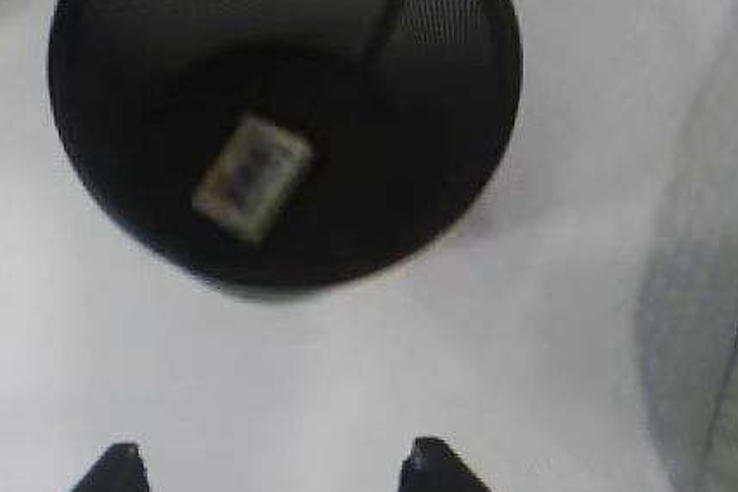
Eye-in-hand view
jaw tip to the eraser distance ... 5 inches
